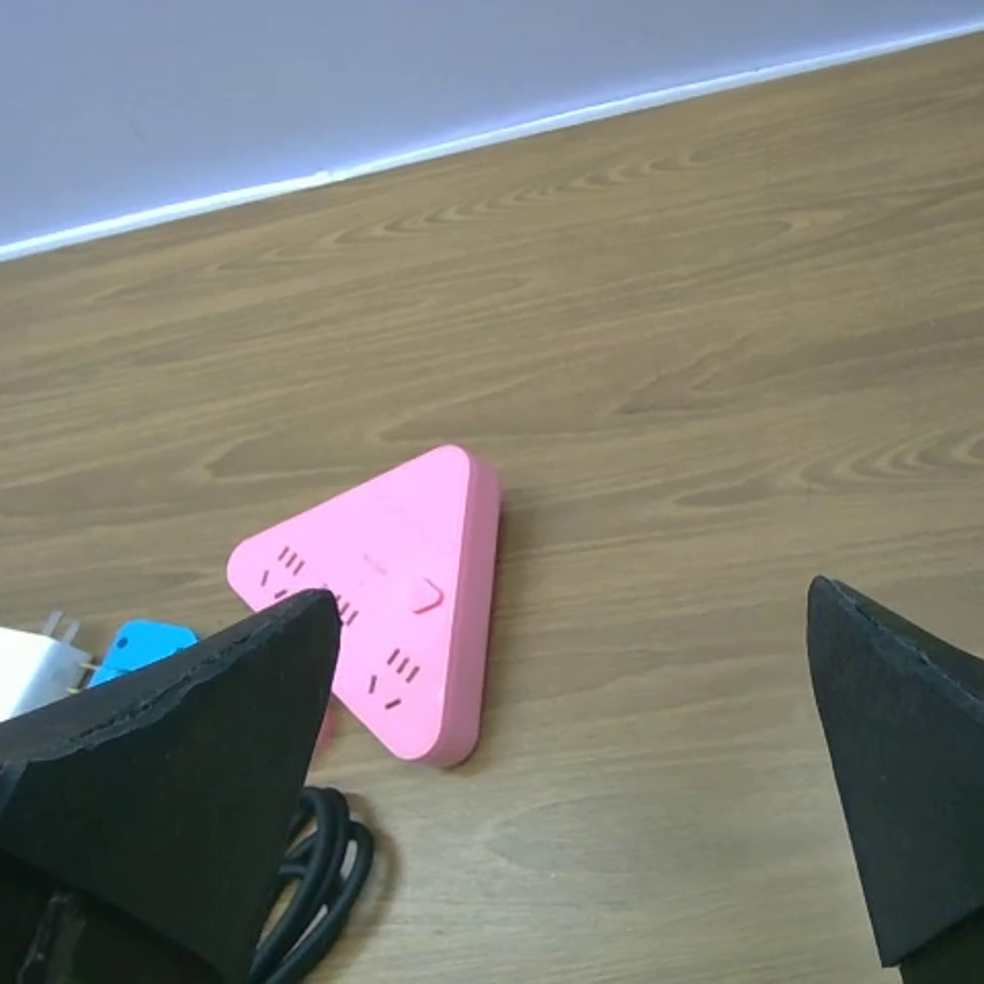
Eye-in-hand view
[request] would 7.8 cm of forward travel leave the gripper short of the white adapter
(Y/N)
[reply] Y
[request] Quick one: lateral offset from the jaws to the white adapter? Measure in centimetres.
[reply] 27.5 cm left
